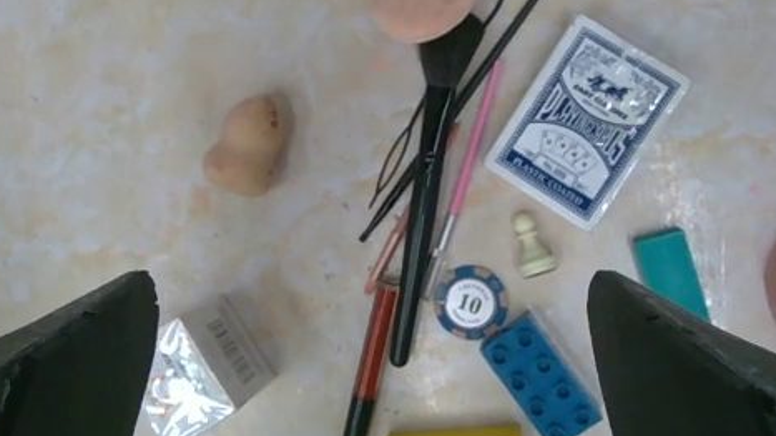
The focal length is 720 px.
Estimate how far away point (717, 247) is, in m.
0.367
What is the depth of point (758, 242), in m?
0.363
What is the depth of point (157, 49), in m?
0.423
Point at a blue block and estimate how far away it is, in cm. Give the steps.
Pixel: (524, 361)
Endpoints: (502, 330), (578, 433)
Size in the image = sqrt((578 - 502)**2 + (433 - 330)**2) = 128 px
Real size ~ 6.4 cm
Depth = focal length * real size / size in the image = 720 * 6.4 / 128 = 36.0 cm
